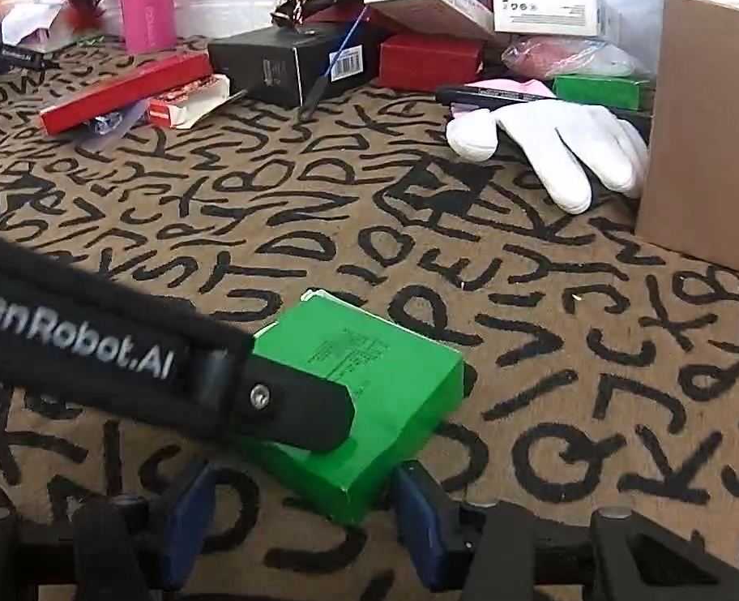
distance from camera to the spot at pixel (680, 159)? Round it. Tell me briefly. It's about 23 centimetres away.
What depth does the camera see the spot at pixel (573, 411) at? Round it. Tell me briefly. 19 centimetres, roughly.
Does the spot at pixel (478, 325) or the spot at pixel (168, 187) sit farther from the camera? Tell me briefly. The spot at pixel (168, 187), by depth.
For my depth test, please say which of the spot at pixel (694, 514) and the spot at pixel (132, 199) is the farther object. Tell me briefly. The spot at pixel (132, 199), it's more distant.
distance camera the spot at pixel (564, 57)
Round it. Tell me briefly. Depth: 38 centimetres.
